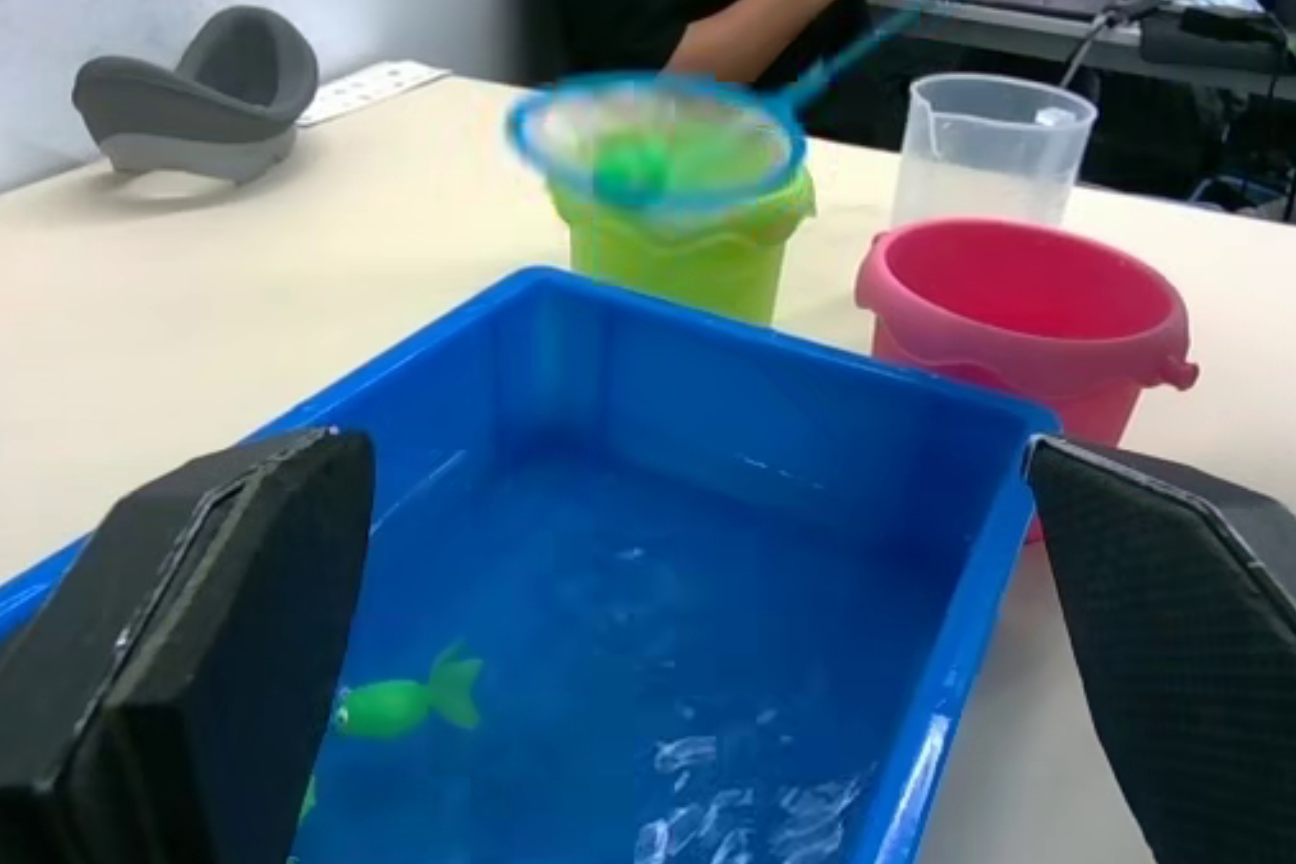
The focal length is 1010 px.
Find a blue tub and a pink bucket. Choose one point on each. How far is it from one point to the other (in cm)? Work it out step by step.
Blue tub: pixel (717, 543), depth ≈ 35.8 cm
Pink bucket: pixel (1036, 313), depth ≈ 42.0 cm
Difference across the image ≈ 16.3 cm
Depth difference = 42.0 − 35.8 = 6.2 cm
Straight-line distance = √(difference across the image² + depth difference²) = √(16.3² + 6.2²) = 17.4 cm
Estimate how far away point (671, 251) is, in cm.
41.5
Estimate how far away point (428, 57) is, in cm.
102.3
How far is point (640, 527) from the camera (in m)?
0.366
